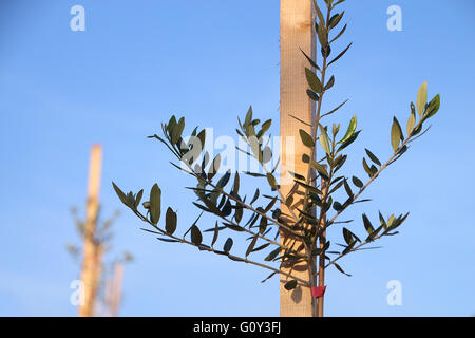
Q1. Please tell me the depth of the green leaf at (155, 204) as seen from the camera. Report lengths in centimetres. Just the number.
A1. 113.6

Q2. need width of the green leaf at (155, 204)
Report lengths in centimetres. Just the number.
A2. 1.3

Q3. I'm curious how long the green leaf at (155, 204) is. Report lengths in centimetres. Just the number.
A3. 4.8

